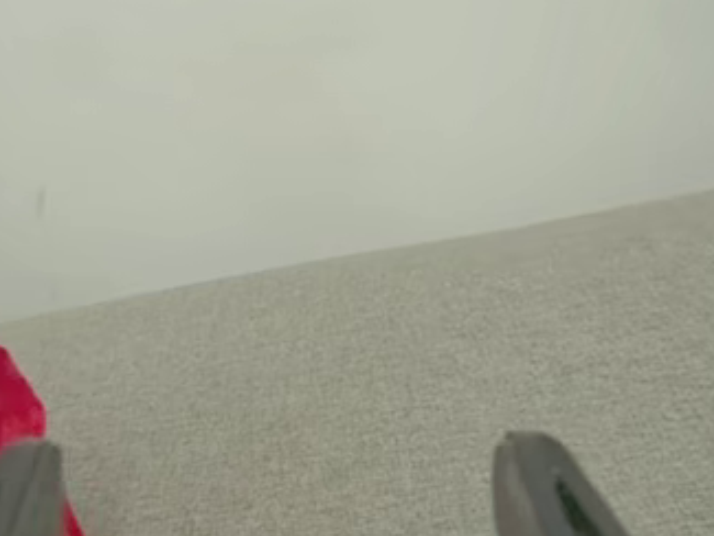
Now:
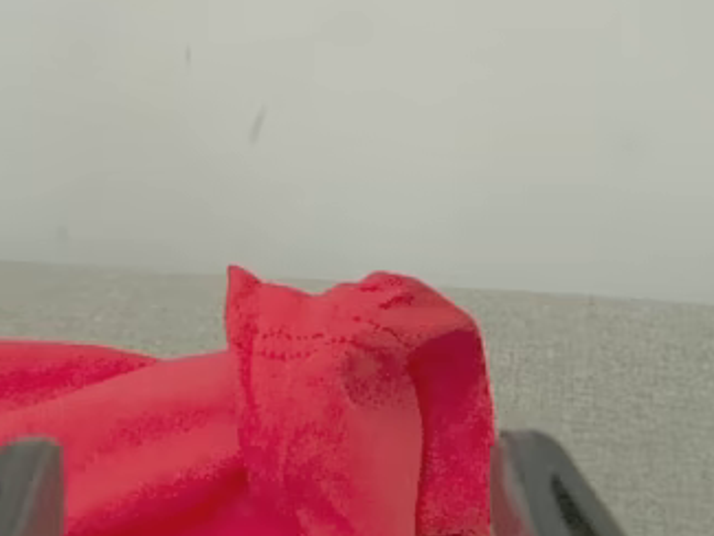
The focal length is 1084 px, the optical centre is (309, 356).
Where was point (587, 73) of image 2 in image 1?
[302, 97]
